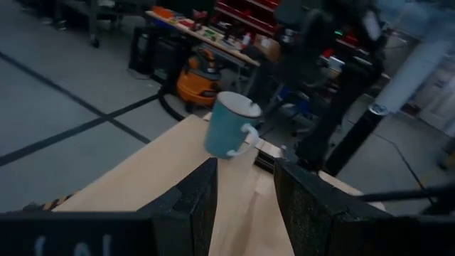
[request] how far is the mug away from the gripper tips
Use cm. Tell me briefly.
[reply] 32.7 centimeters from the fingertips.
